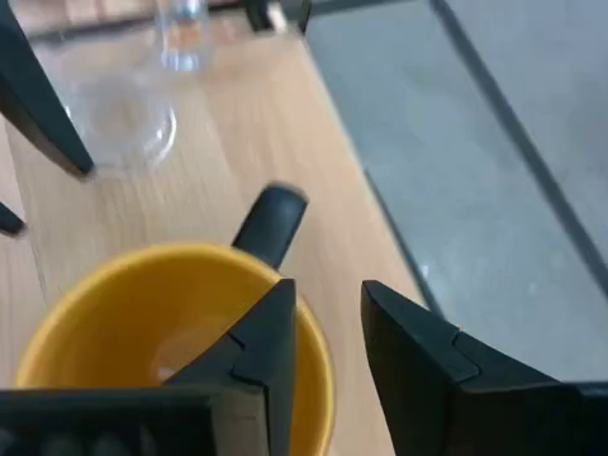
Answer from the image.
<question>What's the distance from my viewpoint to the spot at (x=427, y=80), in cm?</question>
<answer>approximately 142.2 centimetres</answer>
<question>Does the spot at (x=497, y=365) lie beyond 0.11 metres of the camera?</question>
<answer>no</answer>
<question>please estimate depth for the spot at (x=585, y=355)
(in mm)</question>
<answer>approximately 1211 millimetres</answer>
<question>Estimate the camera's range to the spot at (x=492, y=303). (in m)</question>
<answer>approximately 1.208 metres</answer>
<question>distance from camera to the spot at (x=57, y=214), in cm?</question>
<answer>approximately 22.8 centimetres</answer>
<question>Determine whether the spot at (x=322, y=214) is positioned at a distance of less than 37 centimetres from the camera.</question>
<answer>yes</answer>
